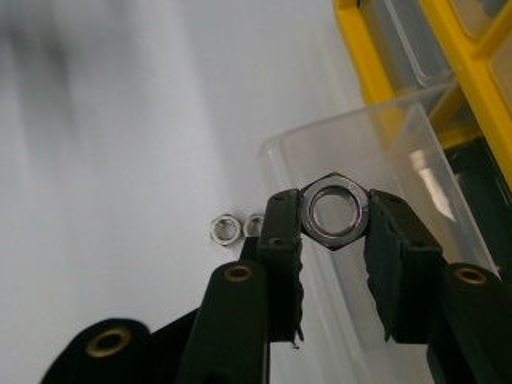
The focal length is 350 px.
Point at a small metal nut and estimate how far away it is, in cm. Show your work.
Pixel: (224, 221)
Edge pixels: (210, 230), (240, 230)
Span in pixels = 240 - 210 = 30 px
True span ≈ 2.1 cm
Distance from the camera = focal length × true span / span in pixels = 350 × 2.1 / 30 = 24.5 cm
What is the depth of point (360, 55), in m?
0.26
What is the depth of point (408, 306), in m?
0.08
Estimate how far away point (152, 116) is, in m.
0.28
